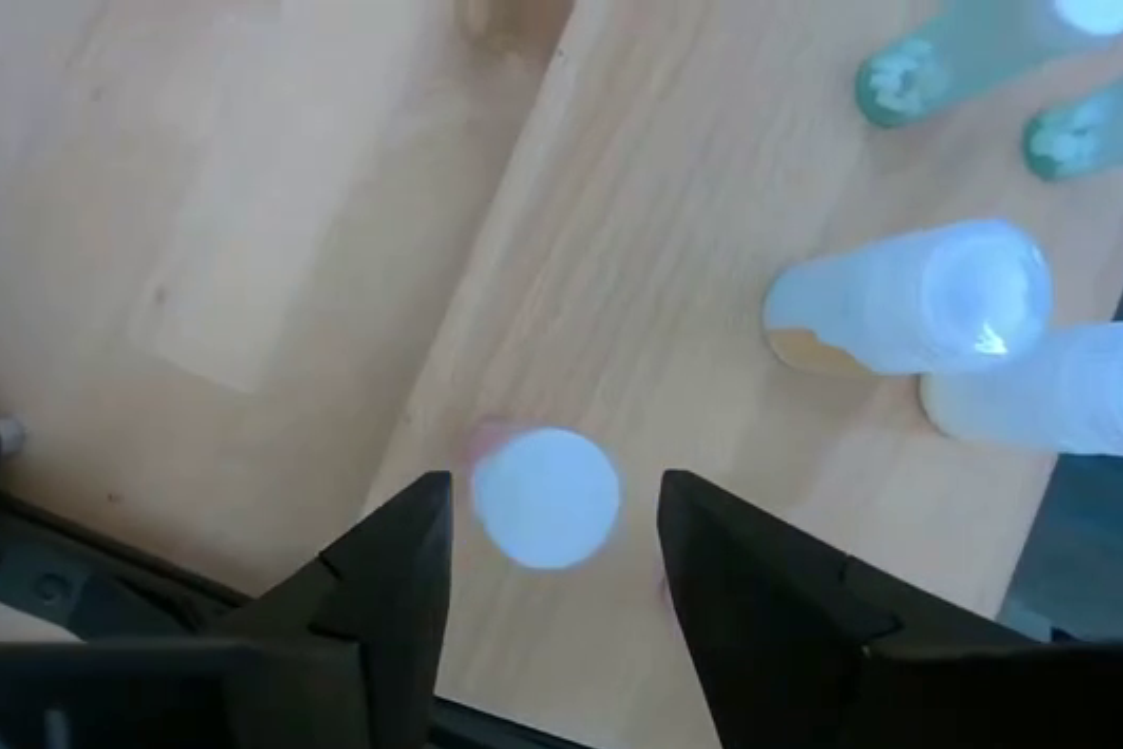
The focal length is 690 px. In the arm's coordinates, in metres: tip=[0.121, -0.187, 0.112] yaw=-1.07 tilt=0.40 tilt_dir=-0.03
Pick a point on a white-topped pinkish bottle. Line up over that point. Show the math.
White-topped pinkish bottle: at (543, 501)
Where the gripper would land: (526, 489)
Error right in the picture ≈ 0.003 m
Error up in the picture ≈ -0.003 m
Picture right, in the arm's axes = (cos(yaw), sin(yaw)) = (cos(-1.07), sin(-1.07)) = (0.480, -0.877)
Picture up, in the arm's axes = (-sin(yaw), cos(yaw)) = (0.877, 0.480)
Move = error right * picture right + error up * picture up = 0.003 * (0.480, -0.877) + (-0.003) * (0.877, 0.480) = (-0.001, -0.004) m
New position = tip + move = (0.121, -0.187) + (-0.001, -0.004) = (0.120, -0.191) m
Distance to move = sqrt((-0.001)^2 + (-0.004)^2) = 0.004 m
Lined up to begin with (within 0.02 m)? 0.004 < 0.02, so yes
